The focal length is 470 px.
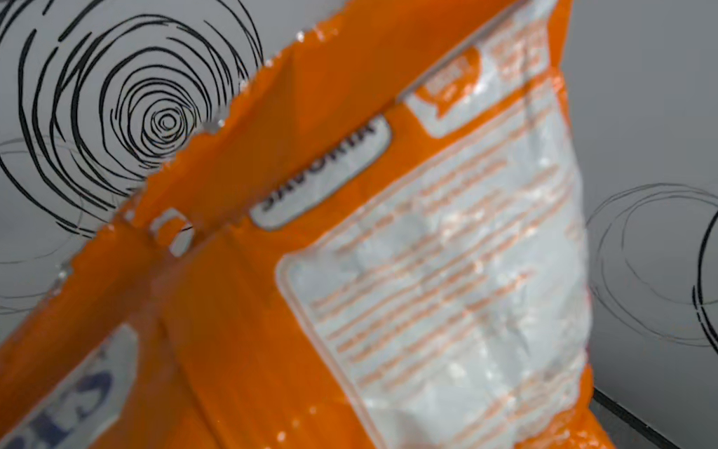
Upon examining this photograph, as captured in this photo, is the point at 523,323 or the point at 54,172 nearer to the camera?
the point at 523,323

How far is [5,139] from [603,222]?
0.653 meters

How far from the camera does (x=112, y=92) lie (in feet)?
1.741

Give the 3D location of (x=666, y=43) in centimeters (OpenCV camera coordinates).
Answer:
(29.5, -15.7, 47.1)

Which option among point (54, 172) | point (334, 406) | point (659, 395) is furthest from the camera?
point (659, 395)

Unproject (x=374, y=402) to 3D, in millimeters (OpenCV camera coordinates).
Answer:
(2, 23, 63)

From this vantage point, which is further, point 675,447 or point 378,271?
point 675,447

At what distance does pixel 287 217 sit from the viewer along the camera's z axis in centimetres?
6.5

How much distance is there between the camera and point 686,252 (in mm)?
514

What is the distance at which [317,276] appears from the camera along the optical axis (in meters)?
0.063

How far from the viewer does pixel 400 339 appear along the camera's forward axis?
64 mm

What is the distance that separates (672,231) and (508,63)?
56.0 cm

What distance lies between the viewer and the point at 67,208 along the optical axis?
547mm

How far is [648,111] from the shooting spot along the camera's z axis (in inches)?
19.70

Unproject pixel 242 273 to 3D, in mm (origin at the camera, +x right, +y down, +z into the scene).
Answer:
(-16, 7, 64)

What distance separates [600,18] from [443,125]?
53.3 cm

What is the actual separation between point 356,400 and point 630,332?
0.649 metres

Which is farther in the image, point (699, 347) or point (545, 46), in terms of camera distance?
point (699, 347)

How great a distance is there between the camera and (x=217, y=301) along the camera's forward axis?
0.064 metres

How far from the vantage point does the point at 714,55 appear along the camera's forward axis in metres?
0.446

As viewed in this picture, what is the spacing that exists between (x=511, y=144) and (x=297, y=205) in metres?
0.030

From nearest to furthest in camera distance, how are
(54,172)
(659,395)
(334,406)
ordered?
(334,406)
(54,172)
(659,395)

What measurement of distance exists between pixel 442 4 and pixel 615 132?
0.532 meters
